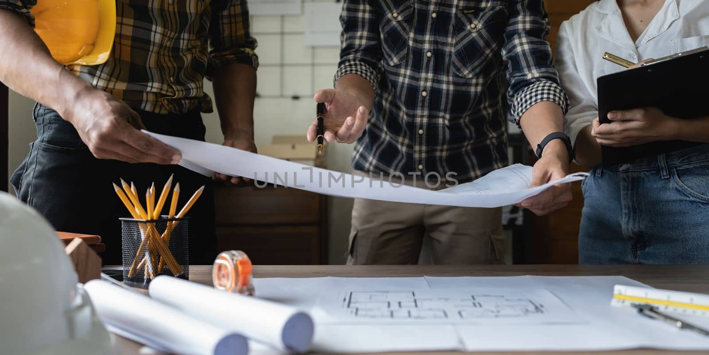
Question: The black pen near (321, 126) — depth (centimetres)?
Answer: ~135.6 centimetres

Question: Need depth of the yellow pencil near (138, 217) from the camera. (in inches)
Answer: ~41.0 inches

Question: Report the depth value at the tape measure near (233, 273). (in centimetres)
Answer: ~92.7 centimetres

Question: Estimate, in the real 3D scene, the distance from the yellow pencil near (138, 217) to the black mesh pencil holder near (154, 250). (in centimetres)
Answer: ~6.0 centimetres

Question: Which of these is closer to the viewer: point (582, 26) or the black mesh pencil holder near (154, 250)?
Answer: the black mesh pencil holder near (154, 250)

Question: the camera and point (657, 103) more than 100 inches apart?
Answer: nope

